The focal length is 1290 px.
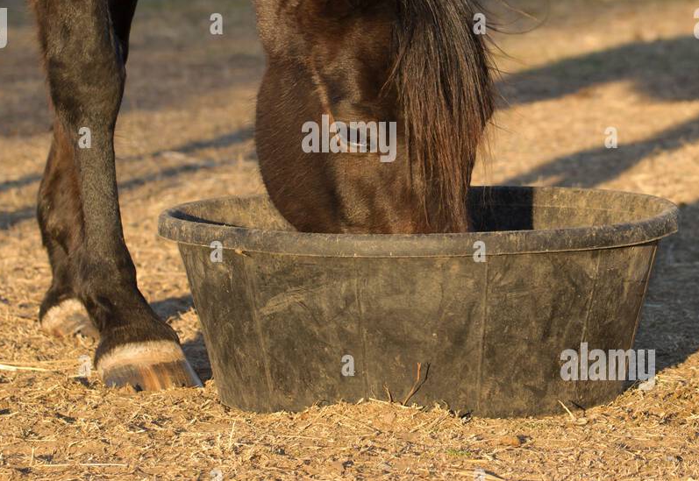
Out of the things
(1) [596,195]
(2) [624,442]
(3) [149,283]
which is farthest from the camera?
(3) [149,283]

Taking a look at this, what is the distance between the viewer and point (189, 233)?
327cm

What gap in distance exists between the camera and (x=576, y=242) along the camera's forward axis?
10.1ft

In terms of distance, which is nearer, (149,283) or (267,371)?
(267,371)

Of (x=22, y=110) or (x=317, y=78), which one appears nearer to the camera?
(x=317, y=78)

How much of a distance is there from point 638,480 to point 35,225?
3.53 meters

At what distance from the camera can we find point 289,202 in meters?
3.33

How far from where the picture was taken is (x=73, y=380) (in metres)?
3.77

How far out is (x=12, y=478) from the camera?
2.92m

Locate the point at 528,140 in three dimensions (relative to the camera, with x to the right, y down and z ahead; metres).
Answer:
(1.02, -0.57, 7.35)

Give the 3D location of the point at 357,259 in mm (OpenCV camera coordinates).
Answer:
(18, 45, 3021)

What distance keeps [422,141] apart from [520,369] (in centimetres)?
66

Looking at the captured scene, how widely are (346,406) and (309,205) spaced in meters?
0.51

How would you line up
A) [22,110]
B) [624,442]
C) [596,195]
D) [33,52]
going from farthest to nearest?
1. [33,52]
2. [22,110]
3. [596,195]
4. [624,442]

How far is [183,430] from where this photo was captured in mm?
3280

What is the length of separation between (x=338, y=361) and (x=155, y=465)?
0.53 metres

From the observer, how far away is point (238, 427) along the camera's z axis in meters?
3.24

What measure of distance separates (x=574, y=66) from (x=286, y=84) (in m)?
6.73

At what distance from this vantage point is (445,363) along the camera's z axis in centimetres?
318

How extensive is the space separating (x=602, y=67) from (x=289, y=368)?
22.5 ft

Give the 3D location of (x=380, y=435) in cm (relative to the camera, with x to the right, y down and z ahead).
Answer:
(7, 46, 310)

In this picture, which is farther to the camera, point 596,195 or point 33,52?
point 33,52

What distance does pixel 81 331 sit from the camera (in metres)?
4.21
